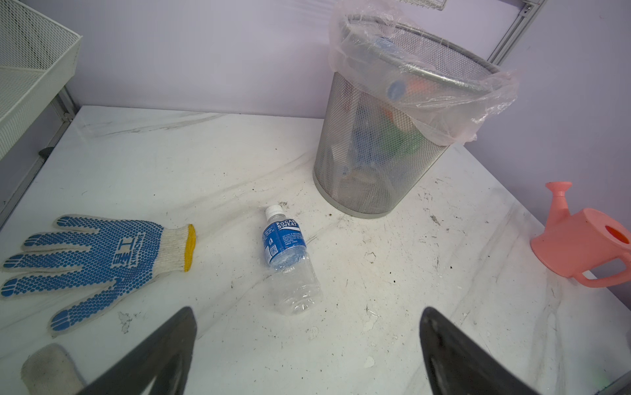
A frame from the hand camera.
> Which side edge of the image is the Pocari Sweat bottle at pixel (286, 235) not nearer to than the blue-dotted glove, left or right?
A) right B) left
B
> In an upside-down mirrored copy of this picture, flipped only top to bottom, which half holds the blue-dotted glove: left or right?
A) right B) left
B
